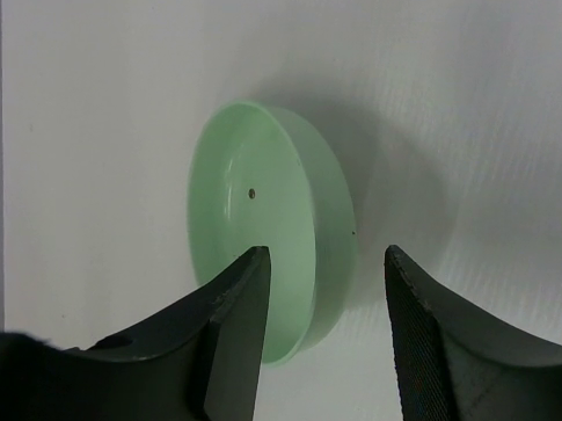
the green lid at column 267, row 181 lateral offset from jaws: Left by 2.8 cm
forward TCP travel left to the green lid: 6.8 cm
